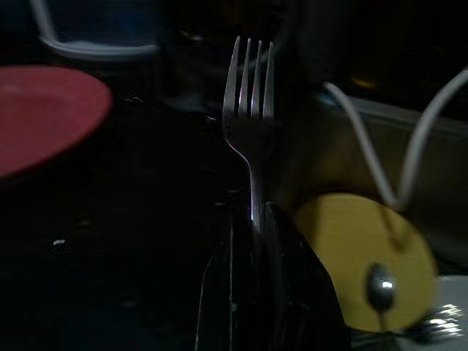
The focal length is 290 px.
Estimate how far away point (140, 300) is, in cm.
15.8
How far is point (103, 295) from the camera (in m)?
0.160
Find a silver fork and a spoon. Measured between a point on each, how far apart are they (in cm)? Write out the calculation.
Silver fork: pixel (255, 101), depth ≈ 14.0 cm
Spoon: pixel (380, 283), depth ≈ 40.6 cm
Gap across the image ≈ 27.1 cm
Depth gap = 40.6 - 14.0 = 26.6 cm
Total distance = √(gap across the image² + depth gap²) = √(27.1² + 26.6²) = 38.0 cm
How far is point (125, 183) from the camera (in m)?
0.236
